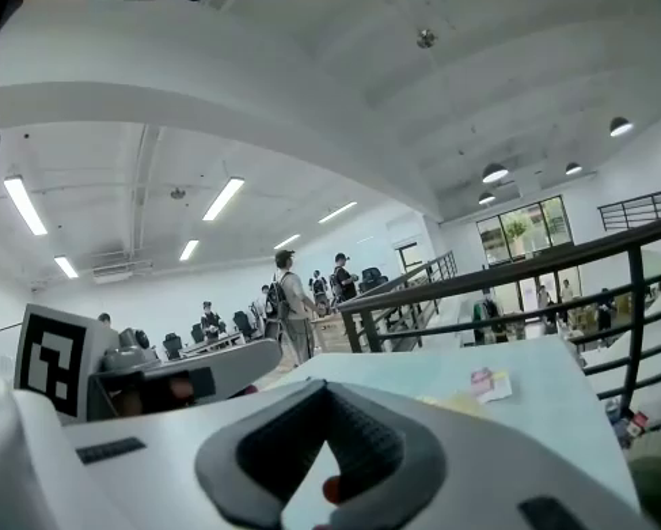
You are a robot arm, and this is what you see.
is the camera less than 6 ft away from the surface at (418, 108)
Reply YES or NO. NO
I need to know if the surface at (325, 175) is closer than 30 ft to the camera. Reply YES or NO. YES
Is the surface at (171, 146) nearer the camera than the surface at (455, 131), or is it the reverse? The surface at (171, 146)
I'd like the distance from the camera to the surface at (368, 318). 3.8 ft
